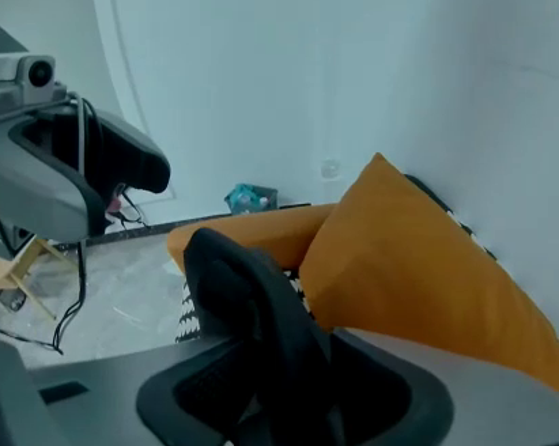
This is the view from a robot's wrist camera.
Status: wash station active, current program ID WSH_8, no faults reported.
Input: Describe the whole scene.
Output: The view looks past dark and grey robot parts toward a plain, pale wall. Orange cushions rest on something with a black and white pattern, and a small bin with a bluish liner stands by the wall. On the left are a camera mounted on a grey and black device, some dark cables and part of a light wooden piece of furniture.
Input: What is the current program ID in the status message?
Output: The current program ID is WSH_8.
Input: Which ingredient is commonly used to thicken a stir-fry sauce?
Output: Cornstarch
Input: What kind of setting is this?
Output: Indoors, in a room with pale walls
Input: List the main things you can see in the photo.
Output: Orange cushions, a small bin, cables, robot parts, a wooden stool or stand
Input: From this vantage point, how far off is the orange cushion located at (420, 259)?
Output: Roughly 8.9 inches.
